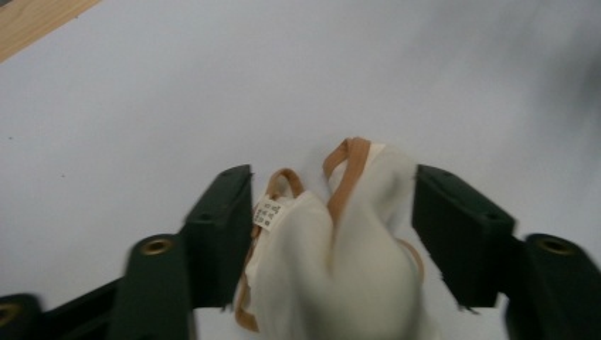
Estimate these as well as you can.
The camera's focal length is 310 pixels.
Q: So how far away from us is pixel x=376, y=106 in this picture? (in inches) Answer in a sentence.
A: Pixel x=376, y=106 has a depth from the camera of 10.7 inches.
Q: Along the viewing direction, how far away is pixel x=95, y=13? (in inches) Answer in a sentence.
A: The camera is separated from pixel x=95, y=13 by 11.8 inches.
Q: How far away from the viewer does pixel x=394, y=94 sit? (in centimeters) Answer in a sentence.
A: Measured from the camera, pixel x=394, y=94 is 27.9 centimeters away.
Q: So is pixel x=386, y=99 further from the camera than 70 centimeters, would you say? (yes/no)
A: no
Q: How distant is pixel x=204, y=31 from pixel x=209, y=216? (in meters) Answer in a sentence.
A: The real-world distance between pixel x=209, y=216 and pixel x=204, y=31 is approximately 0.279 meters.
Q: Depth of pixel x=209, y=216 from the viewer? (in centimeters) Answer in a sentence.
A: Pixel x=209, y=216 appears at a camera distance of 7.0 centimeters.
